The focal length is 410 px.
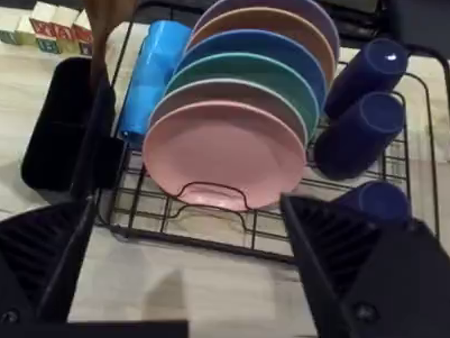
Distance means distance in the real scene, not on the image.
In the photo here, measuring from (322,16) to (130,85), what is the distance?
0.230 meters

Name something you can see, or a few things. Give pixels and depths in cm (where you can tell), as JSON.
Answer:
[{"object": "pink plate", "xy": [225, 150], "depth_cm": 45.5}, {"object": "tall black utensil cup", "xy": [61, 124]}, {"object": "light blue cup", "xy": [150, 73], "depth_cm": 48.2}]

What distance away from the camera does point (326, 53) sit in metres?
0.447

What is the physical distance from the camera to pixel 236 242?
1.660 feet

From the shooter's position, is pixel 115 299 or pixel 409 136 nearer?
pixel 115 299

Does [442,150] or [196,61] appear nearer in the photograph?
[196,61]

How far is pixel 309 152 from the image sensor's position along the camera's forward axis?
1.861ft

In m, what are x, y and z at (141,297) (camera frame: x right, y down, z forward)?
(-0.095, 0.147, 0.463)

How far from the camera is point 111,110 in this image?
482mm

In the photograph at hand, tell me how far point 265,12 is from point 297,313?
0.332 meters

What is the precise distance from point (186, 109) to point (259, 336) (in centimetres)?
26.7

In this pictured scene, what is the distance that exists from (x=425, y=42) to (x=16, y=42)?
112.1 cm

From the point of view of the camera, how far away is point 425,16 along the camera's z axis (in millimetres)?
1294

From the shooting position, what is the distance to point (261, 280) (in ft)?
1.613

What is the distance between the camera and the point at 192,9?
53.2 centimetres

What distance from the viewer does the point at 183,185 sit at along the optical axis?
1.608 feet

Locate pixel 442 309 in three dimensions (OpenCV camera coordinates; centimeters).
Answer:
(5.7, 3.7, 11.4)

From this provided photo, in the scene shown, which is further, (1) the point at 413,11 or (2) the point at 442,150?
(1) the point at 413,11
